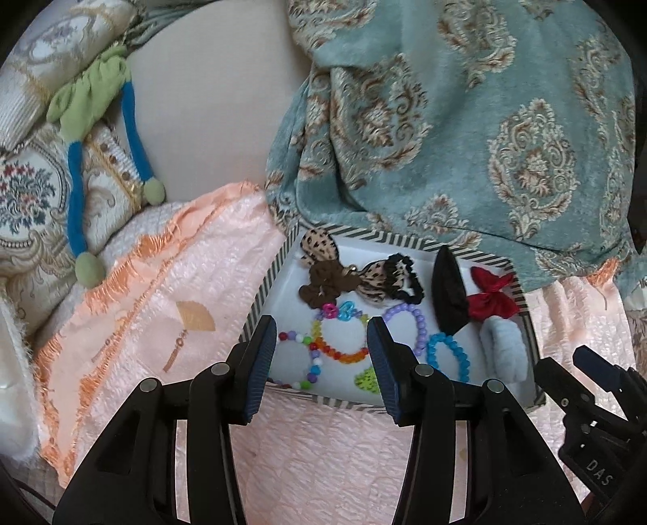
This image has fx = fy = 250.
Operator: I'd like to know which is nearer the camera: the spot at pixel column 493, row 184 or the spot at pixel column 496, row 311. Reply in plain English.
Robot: The spot at pixel column 496, row 311, it seems.
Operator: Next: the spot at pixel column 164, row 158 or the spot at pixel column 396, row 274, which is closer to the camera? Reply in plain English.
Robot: The spot at pixel column 396, row 274, it seems.
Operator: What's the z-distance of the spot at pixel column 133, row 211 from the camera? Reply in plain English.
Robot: About 19.2 inches.
